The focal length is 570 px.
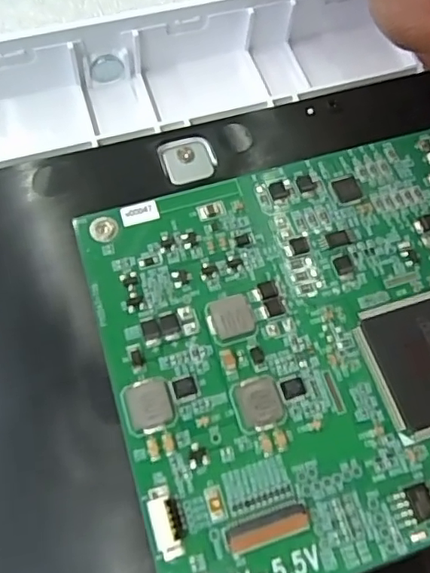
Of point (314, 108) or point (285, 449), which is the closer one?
point (285, 449)

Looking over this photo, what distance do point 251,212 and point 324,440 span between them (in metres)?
0.043

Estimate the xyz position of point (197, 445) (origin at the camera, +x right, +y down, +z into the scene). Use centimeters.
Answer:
(-0.3, 2.5, 9.7)

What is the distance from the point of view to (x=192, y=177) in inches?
4.81

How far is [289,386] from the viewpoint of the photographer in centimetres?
10.2

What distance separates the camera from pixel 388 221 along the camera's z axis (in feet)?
0.376

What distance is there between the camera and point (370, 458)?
3.91 inches

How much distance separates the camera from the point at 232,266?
0.356 feet

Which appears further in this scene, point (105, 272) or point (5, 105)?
point (5, 105)

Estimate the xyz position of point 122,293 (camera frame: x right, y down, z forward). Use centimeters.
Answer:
(-1.7, 0.1, 10.5)

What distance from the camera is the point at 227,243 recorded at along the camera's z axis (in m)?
0.110

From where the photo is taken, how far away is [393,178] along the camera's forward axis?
0.389ft

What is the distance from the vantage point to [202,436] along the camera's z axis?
9.8 centimetres

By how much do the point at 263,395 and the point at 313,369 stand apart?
1.0 centimetres

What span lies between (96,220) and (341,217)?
4.8 cm

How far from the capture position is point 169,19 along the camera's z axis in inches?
4.88

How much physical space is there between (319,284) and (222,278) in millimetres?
18

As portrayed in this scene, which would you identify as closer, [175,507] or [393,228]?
[175,507]

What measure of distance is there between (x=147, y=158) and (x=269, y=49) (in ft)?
0.157

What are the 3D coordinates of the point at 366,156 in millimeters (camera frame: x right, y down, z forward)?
(32, -28, 120)
